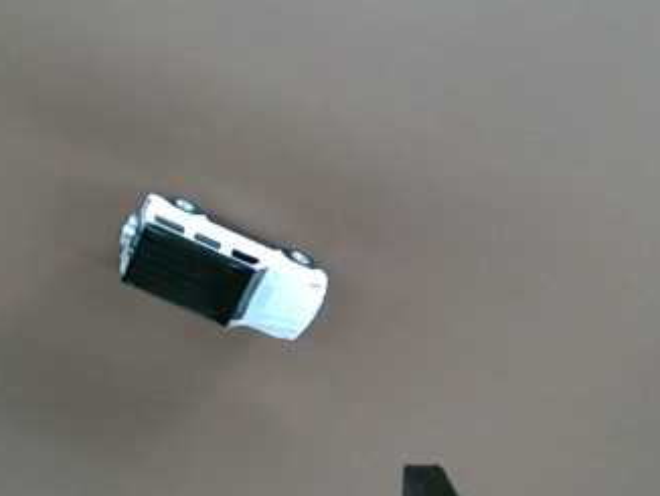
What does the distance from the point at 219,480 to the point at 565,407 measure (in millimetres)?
238

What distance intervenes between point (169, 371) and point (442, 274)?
0.191m

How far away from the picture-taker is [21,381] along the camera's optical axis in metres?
0.521

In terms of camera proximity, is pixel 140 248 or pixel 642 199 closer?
pixel 140 248

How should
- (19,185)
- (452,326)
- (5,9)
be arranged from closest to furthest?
(5,9) → (19,185) → (452,326)

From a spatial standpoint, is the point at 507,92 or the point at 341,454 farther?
the point at 341,454

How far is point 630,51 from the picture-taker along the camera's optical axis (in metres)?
0.471

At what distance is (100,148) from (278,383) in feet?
0.640

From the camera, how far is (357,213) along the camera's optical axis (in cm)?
49.6

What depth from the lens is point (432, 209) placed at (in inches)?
19.58

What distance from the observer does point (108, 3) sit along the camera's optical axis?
440 millimetres

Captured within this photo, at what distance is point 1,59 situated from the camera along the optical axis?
0.447 metres

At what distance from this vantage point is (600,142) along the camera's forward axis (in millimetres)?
488

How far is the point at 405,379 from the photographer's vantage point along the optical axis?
53.6 centimetres

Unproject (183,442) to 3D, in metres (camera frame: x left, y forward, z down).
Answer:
(0.102, 0.544, 0.134)

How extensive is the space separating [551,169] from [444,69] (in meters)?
0.090

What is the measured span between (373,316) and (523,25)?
20.1cm

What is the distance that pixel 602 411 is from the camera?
55.2 cm

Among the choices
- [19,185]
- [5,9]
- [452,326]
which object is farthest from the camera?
[452,326]

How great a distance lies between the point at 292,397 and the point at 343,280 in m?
0.090

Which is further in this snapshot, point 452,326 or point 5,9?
point 452,326

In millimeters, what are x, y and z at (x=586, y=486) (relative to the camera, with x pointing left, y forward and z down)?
(-170, 570, 160)

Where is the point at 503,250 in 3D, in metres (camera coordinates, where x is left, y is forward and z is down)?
(-0.106, 0.509, 0.000)
